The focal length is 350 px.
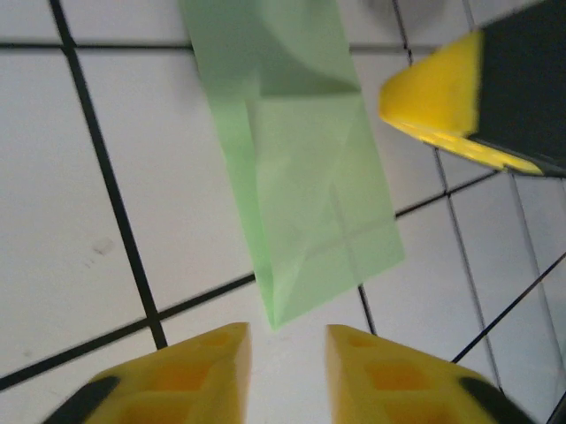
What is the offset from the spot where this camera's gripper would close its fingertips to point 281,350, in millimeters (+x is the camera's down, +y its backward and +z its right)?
(25, -58, -1)

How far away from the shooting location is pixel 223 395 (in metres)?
0.06

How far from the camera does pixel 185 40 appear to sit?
14.4 cm

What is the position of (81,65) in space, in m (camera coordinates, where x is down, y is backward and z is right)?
(-0.052, -0.122, -0.070)

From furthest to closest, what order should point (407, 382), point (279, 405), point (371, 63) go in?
point (371, 63)
point (279, 405)
point (407, 382)

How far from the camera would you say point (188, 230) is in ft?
0.44

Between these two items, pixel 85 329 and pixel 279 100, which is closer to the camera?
pixel 85 329

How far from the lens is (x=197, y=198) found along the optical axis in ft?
0.46

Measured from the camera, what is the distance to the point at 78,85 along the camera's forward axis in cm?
12.0

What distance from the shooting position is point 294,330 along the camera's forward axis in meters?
0.16

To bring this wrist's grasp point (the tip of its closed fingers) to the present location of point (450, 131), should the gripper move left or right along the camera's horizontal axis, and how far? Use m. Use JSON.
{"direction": "right", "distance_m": 0.057}

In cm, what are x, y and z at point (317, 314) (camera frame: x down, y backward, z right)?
(4.7, -16.4, 1.7)

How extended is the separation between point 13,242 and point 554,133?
0.17 meters

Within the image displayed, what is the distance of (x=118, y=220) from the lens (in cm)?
12.2

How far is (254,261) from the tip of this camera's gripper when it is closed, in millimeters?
59

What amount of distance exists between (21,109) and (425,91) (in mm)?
136

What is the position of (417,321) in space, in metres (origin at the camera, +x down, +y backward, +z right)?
(0.063, -0.203, 0.079)

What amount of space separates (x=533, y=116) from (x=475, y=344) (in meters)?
0.18

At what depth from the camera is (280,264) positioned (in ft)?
0.51

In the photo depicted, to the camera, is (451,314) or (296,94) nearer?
(296,94)

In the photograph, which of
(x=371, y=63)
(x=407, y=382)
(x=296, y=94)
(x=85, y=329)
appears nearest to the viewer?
(x=407, y=382)

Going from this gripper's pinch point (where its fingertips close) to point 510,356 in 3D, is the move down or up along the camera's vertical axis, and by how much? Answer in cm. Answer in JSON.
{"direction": "down", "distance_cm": 7.1}

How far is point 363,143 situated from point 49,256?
0.515 feet

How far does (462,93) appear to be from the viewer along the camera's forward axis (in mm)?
116

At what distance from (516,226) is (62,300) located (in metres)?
0.32

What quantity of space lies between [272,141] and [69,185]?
8.5 cm

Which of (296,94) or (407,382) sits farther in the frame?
(296,94)
